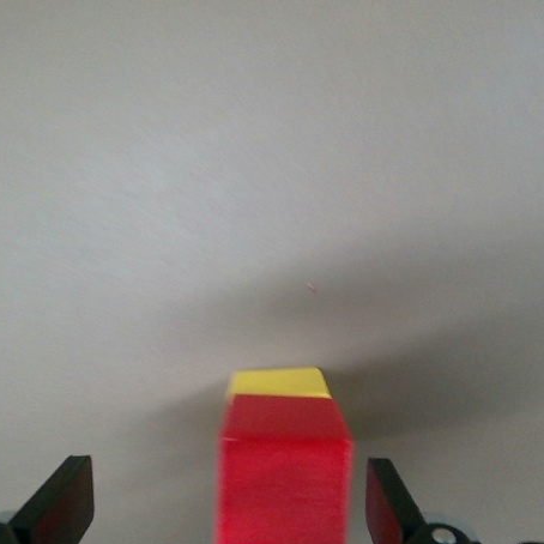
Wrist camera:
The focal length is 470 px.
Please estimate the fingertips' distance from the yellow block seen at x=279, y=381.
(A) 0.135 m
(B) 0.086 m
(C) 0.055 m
B
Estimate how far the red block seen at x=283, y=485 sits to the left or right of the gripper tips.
0.019 m to the right
